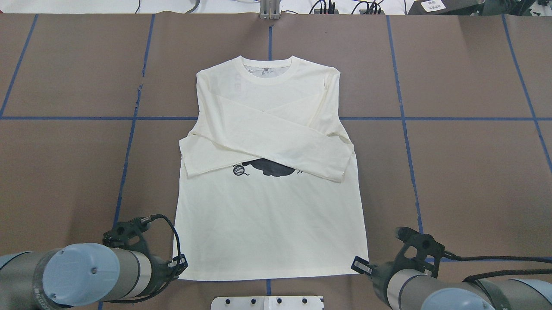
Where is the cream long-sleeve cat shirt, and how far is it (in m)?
(266, 157), 0.849 m
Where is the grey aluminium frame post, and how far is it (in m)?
(269, 9), 0.990 m
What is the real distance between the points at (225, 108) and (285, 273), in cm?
49.4
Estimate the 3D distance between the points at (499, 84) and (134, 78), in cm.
114.7
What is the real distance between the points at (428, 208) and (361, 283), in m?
0.27
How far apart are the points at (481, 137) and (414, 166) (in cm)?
23.5
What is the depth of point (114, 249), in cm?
43.9
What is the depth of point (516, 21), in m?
1.03
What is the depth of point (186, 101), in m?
0.93
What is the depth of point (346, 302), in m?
0.73
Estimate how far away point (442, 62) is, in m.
0.98
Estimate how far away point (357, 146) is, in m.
0.87
